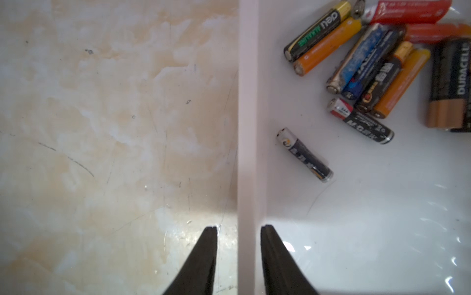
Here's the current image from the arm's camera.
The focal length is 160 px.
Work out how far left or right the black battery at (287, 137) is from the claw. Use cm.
3.3 centimetres right
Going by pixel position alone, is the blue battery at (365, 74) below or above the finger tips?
Above
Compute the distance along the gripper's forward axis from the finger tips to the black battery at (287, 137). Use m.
0.041 metres
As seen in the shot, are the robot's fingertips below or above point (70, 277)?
Above
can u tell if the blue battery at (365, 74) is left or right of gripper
Right
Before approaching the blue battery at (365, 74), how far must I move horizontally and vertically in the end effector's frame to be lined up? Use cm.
7.9 centimetres right / 7.9 centimetres up
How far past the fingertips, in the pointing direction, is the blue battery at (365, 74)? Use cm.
4.8 centimetres
